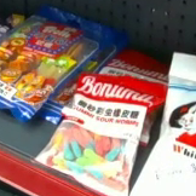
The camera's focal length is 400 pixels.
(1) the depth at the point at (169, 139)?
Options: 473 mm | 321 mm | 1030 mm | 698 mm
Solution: 473 mm
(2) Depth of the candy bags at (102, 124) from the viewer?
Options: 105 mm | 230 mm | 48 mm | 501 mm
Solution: 501 mm
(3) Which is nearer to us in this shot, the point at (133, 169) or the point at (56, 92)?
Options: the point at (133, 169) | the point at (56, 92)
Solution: the point at (133, 169)
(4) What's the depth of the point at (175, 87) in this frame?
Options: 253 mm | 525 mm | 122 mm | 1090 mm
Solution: 525 mm
